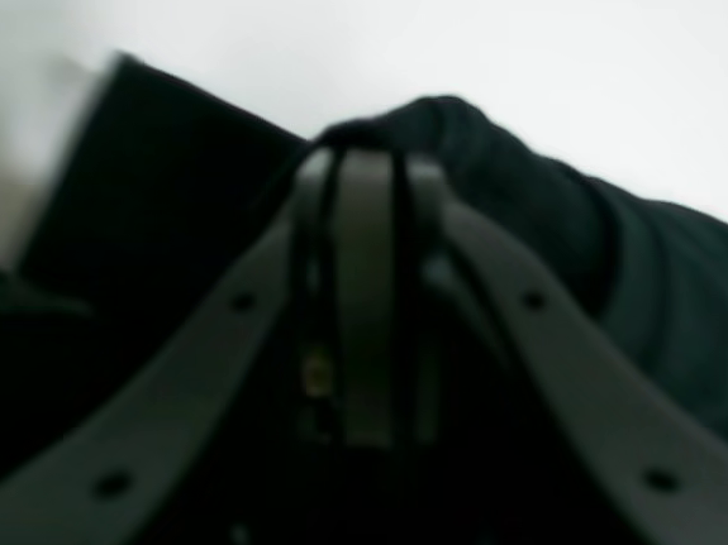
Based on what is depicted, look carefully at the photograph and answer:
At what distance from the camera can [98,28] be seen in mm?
242

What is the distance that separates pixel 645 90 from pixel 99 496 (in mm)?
288

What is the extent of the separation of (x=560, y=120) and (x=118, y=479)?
0.817 feet

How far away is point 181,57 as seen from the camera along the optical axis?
245 millimetres

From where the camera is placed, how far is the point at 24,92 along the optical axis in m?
0.229

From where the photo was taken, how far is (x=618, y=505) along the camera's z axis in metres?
0.056

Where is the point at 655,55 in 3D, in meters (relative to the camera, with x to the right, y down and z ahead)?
(0.129, -0.097, 0.297)

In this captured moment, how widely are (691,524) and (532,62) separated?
0.835 feet

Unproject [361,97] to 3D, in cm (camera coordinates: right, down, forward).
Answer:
(-0.1, -6.6, 25.6)

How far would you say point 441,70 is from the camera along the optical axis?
0.269 metres

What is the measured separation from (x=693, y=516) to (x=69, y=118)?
22.5cm

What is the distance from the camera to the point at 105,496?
0.059 metres

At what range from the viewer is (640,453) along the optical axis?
61 millimetres

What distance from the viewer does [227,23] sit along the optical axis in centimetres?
25.4

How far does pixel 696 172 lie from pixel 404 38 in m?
0.133

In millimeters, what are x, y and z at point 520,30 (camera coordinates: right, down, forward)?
(66, -102, 284)

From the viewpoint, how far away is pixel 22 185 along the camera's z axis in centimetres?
21.9

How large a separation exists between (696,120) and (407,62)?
0.130 metres
